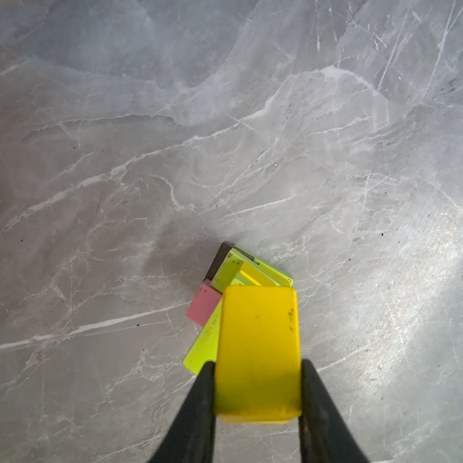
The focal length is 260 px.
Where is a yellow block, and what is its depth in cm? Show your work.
Pixel: (257, 365)
Edges: (218, 353), (299, 353)
Size in the image = 299 − 218 = 81 px
Physical size ≈ 2.8 cm
Distance = focal length × physical size ÷ size in the image = 260 × 2.8 ÷ 81 = 9.0 cm
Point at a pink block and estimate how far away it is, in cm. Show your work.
Pixel: (206, 299)
Edges: (193, 320), (213, 288)
Size in the image = √((213 − 193)² + (320 − 288)²) = 38 px
Physical size ≈ 2.9 cm
Distance = focal length × physical size ÷ size in the image = 260 × 2.9 ÷ 38 = 19.8 cm
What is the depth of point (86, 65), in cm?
24.1
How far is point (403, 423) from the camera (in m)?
0.24
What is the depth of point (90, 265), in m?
0.25
